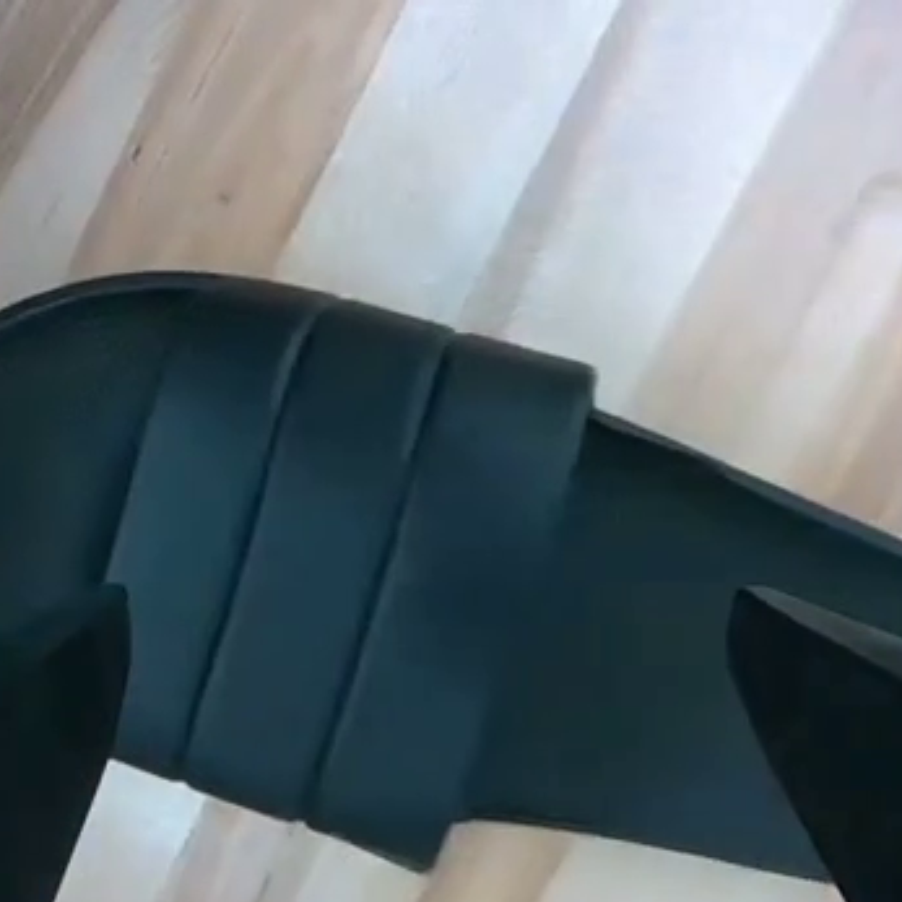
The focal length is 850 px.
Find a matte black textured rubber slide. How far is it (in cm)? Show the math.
Position in the image: (430, 560)
Edge pixels: (354, 844), (528, 351)
Size in pixels = √((528 - 354)² + (844 - 351)²) = 523 px
Actual size ≈ 9.7 cm
Depth = focal length × actual size / size in pixels = 850 × 9.7 / 523 = 15.8 cm
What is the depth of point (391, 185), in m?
0.196
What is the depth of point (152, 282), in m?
0.168
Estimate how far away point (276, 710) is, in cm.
15.4
